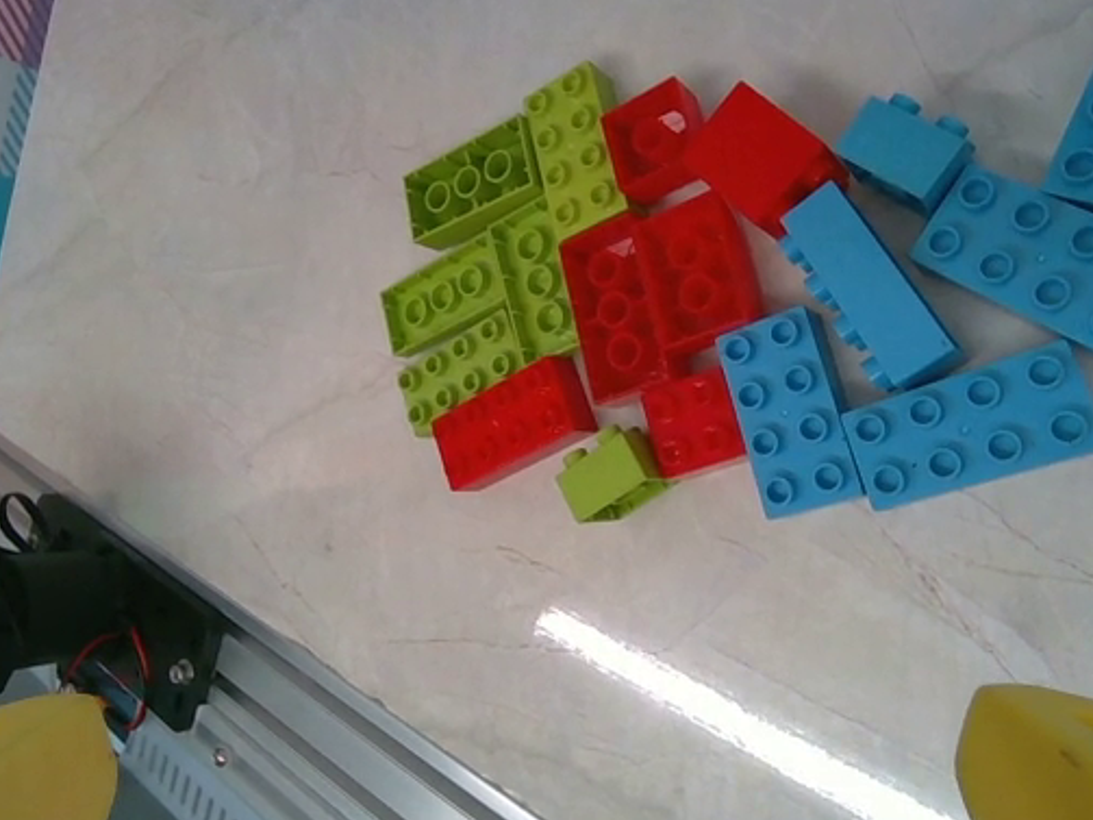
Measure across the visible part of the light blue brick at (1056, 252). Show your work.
Physical size ~ 3.1 cm
Endpoints: (1026, 315), (1077, 209)
Apparent size = sqrt((1077 - 1026)**2 + (315 - 209)**2) = 118 px
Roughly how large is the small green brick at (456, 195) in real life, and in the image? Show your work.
Physical size ~ 6.0 cm
Endpoints: (411, 221), (530, 155)
Apparent size = sqrt((530 - 411)**2 + (221 - 155)**2) = 136 px
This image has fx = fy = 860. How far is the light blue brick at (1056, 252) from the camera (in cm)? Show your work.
Depth = focal length * physical size / apparent size = 860 * 3.1 / 118 = 22.6 cm
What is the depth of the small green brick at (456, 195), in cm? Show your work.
Depth = focal length * physical size / apparent size = 860 * 6.0 / 136 = 37.9 cm
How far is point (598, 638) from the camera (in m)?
0.328
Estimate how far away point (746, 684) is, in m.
0.294
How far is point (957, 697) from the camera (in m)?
0.257
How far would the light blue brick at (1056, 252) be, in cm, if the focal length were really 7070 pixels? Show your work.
Depth = focal length * physical size / apparent size = 7070 * 3.1 / 118 = 185.7 cm
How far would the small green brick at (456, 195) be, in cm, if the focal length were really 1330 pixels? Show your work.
Depth = focal length * physical size / apparent size = 1330 * 6.0 / 136 = 58.7 cm
